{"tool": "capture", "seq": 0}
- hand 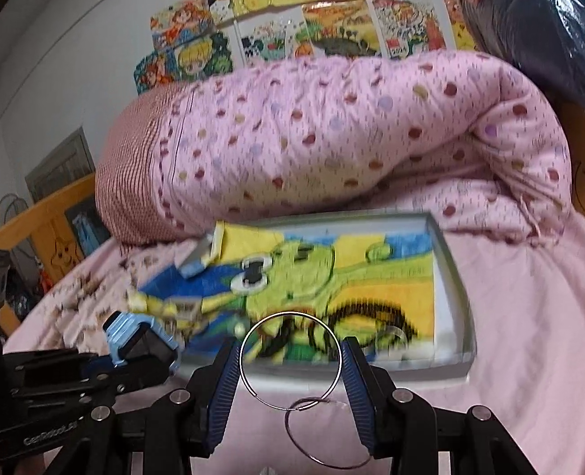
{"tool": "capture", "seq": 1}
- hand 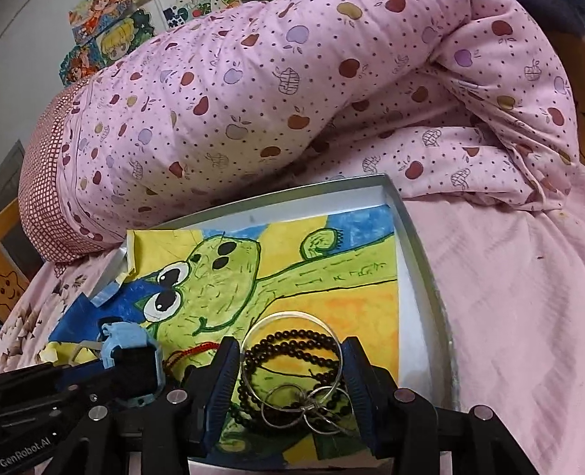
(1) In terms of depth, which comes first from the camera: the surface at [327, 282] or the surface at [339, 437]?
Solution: the surface at [339, 437]
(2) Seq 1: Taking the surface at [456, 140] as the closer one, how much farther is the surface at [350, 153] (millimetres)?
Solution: 60 mm
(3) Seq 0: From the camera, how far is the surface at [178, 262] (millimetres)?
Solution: 464 mm
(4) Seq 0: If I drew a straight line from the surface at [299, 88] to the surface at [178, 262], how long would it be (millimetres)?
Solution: 358 mm
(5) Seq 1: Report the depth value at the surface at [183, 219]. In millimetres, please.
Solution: 322 mm
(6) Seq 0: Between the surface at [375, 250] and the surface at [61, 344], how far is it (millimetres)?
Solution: 496 mm
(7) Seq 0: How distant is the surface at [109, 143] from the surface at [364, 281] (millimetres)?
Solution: 658 mm
